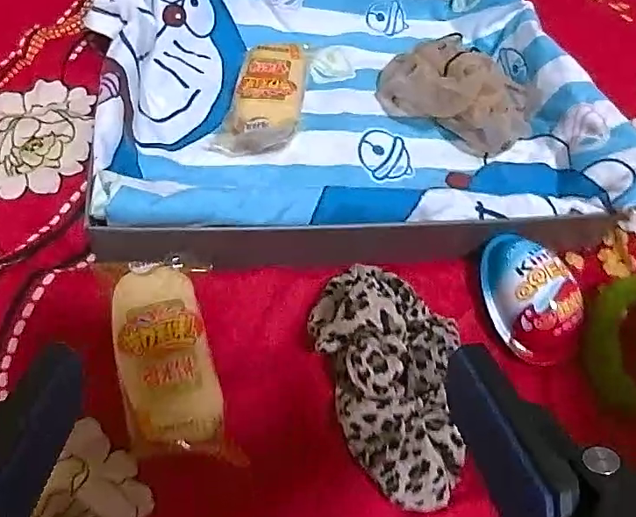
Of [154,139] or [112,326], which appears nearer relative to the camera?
[112,326]

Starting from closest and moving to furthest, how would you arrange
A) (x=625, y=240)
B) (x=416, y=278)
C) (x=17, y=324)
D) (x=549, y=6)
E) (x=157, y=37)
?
(x=17, y=324), (x=416, y=278), (x=625, y=240), (x=157, y=37), (x=549, y=6)

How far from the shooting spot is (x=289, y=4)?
37.7 centimetres

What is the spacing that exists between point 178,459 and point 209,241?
99mm

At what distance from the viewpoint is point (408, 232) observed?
26.6 centimetres

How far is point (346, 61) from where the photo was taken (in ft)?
1.215

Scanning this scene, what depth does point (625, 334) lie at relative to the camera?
28.0 centimetres

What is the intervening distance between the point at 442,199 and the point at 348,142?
82 mm

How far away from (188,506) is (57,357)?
0.132 m

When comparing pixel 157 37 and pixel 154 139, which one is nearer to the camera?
pixel 154 139

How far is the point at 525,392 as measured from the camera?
0.835ft

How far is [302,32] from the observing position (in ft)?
1.254

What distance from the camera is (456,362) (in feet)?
0.380

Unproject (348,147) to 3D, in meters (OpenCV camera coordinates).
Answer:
(0.019, -0.066, 0.324)

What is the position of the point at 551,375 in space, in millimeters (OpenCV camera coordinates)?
(122, 63, 261)

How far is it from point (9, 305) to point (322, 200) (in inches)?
6.09

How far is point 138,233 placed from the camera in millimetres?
233

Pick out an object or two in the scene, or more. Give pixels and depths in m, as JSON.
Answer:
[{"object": "leopard scrunchie", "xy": [389, 384], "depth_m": 0.219}]
